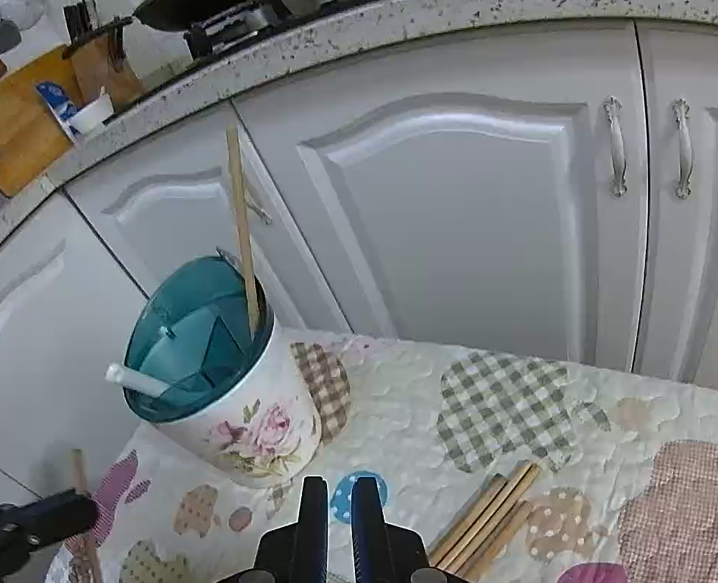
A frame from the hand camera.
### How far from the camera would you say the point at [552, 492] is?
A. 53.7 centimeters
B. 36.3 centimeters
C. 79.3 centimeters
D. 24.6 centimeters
D

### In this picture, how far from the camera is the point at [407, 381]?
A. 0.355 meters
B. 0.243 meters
A

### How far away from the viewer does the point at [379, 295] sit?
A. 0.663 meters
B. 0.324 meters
A

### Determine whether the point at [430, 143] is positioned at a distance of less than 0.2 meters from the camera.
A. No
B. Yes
A

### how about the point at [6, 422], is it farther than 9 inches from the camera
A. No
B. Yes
B

